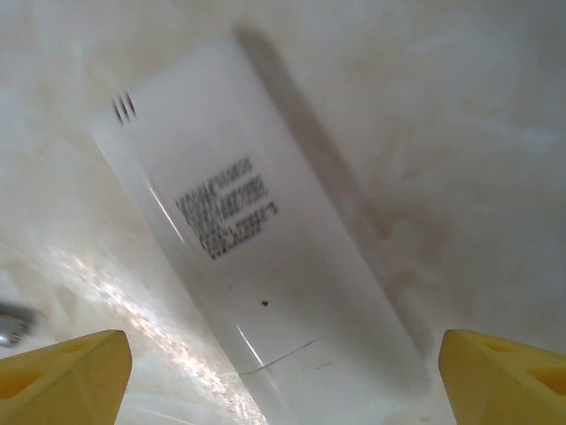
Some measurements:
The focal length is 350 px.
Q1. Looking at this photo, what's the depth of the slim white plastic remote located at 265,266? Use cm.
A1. 10.4

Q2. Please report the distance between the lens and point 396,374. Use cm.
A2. 10.7

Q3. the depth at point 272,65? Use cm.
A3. 11.6

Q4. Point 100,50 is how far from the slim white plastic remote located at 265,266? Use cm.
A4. 9.4

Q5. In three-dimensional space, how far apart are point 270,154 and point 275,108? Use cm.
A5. 1.5

